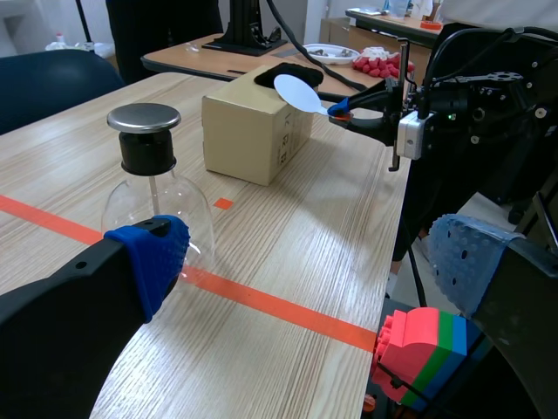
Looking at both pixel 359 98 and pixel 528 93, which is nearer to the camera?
pixel 528 93

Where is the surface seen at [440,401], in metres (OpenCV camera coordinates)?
(0.120, 0.140, 0.256)

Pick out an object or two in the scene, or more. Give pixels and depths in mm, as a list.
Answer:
- flask (158,205): 265 mm
- disc (298,92): 440 mm
- box (254,127): 413 mm

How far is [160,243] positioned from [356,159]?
0.48 metres

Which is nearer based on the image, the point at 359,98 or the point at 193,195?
the point at 193,195

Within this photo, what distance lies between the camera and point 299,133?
51.6 centimetres

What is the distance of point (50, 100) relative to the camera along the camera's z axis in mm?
618

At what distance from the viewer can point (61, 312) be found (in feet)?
0.21

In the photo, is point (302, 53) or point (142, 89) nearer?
point (142, 89)

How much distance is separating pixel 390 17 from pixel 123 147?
6.382 feet

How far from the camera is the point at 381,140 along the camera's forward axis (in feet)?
1.44

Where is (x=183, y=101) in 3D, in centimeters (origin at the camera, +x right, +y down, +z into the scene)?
(-19.5, -22.8, 67.7)

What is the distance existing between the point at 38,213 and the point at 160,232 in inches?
14.79

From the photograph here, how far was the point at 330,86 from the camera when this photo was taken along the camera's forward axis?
81.0 centimetres

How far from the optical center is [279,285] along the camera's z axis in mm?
326

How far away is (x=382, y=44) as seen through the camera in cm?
175.2

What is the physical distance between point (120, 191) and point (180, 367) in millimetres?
143

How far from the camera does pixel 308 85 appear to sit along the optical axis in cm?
47.6
